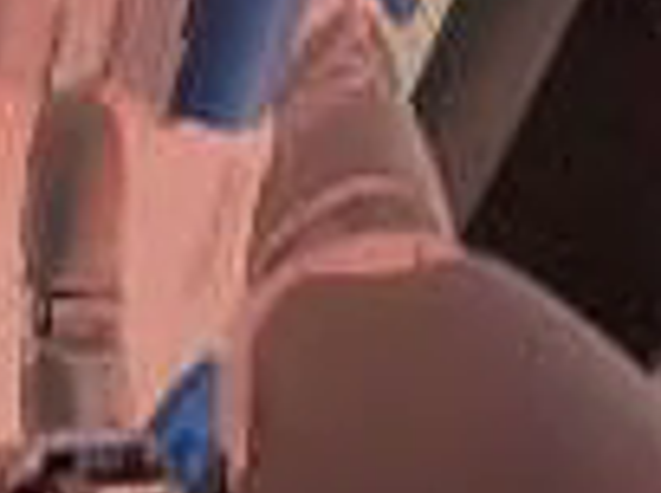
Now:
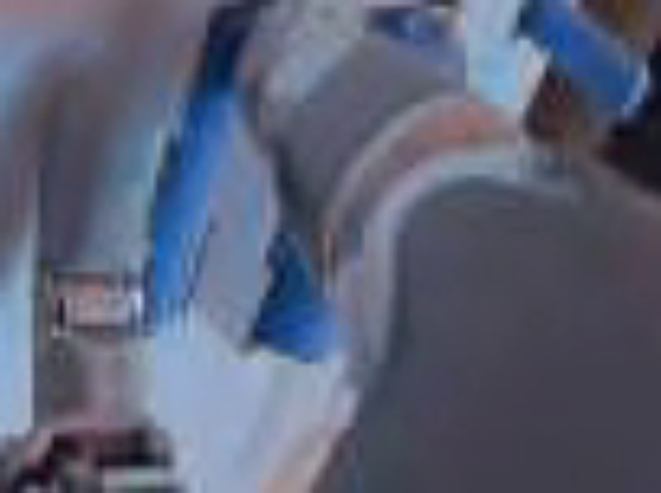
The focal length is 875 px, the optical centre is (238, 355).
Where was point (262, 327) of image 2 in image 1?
[201, 96]
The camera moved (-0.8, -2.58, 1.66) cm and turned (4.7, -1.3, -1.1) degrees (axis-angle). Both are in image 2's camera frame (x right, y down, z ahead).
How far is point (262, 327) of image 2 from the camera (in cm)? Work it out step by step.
Same point in image 1: (201, 96)
Lens distortion: too large to triangulate
Depth: about 17.7 cm
